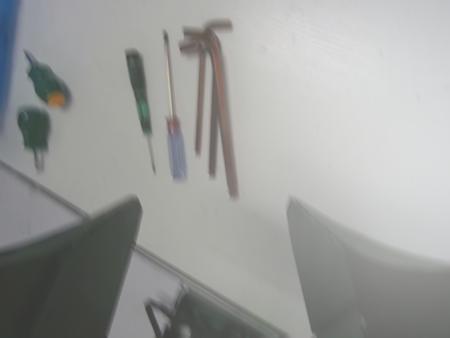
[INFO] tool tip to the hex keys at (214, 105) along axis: 17.1 cm
